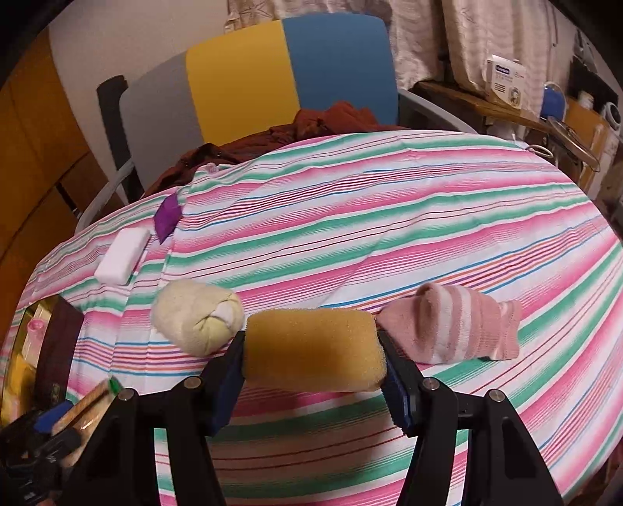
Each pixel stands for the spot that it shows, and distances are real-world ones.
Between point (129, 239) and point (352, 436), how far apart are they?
1.139 ft

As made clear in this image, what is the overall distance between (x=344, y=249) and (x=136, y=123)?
3.423 ft

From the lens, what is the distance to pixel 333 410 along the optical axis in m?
0.135

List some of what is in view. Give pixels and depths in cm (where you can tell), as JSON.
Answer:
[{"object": "rust-red garment", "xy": [331, 121], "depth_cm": 36.5}, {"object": "chair", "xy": [273, 74], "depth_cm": 60.0}, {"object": "pink sock", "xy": [452, 327], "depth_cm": 12.6}, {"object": "blue cup", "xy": [553, 101]}, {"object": "white carton", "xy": [506, 79]}, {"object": "cluttered wooden shelf", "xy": [479, 101], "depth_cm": 52.7}]

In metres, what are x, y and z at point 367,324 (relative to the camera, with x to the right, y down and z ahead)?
(0.025, 0.023, 0.104)

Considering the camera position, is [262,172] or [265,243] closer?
[265,243]

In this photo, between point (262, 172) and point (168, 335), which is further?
point (262, 172)

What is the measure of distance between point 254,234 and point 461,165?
0.318 metres

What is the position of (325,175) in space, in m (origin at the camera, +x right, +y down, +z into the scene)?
(0.020, -0.129, 0.301)

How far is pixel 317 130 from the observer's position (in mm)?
396

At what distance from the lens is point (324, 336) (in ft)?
0.319

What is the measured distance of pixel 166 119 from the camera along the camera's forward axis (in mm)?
660

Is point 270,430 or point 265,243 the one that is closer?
point 270,430

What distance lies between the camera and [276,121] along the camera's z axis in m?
0.720

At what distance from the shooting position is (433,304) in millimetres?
137

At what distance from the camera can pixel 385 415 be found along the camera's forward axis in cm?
12.8

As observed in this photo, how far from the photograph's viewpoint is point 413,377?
7.8 cm

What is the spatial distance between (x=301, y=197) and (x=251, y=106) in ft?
2.162
